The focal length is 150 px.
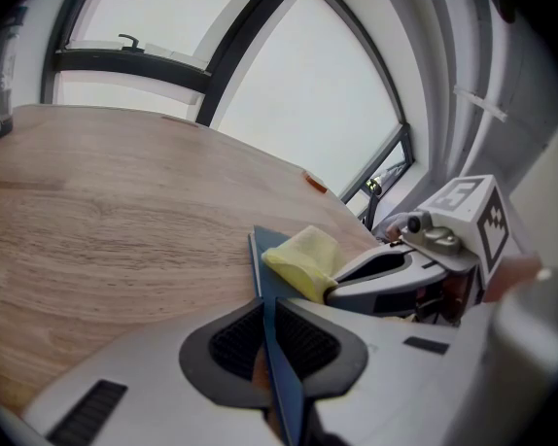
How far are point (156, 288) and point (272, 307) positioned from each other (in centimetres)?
9.0

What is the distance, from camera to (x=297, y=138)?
0.974 meters

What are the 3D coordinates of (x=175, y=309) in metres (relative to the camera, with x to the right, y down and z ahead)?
(-0.067, 0.057, 0.074)

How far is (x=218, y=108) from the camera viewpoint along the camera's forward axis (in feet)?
2.046

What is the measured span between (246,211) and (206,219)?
60mm

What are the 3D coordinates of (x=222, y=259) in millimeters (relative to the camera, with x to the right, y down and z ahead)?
(-50, 33, 123)

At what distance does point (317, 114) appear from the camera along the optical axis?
0.886 metres

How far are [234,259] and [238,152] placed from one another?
0.345 metres

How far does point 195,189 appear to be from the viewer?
0.168 metres

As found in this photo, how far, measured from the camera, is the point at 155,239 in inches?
3.81

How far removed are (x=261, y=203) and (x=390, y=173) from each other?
264.6cm

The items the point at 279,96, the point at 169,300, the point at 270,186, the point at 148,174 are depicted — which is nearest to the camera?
the point at 169,300

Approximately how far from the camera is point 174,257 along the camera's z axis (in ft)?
0.322

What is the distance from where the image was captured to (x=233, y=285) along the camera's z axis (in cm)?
11.2

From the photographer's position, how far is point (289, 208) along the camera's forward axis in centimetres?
27.6

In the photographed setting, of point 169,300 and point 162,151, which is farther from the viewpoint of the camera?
point 162,151

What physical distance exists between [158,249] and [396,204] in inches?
105.16

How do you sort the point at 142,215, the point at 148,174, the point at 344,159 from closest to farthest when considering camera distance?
1. the point at 142,215
2. the point at 148,174
3. the point at 344,159

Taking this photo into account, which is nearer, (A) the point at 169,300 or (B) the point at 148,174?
(A) the point at 169,300

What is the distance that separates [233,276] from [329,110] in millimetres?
1225

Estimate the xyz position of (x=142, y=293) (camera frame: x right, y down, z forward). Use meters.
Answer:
(-0.088, 0.046, 0.067)

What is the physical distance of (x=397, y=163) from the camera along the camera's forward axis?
1.914m
